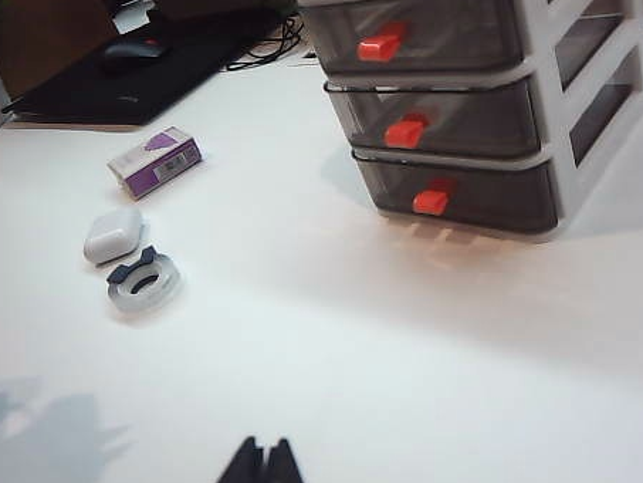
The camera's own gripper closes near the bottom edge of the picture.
The axial distance from the jaws to the red-orange handle at [403, 131] is 25.9 centimeters.
The lateral shift required before the jaws line up with the red-orange handle at [403, 131] is 4.4 centimeters right.
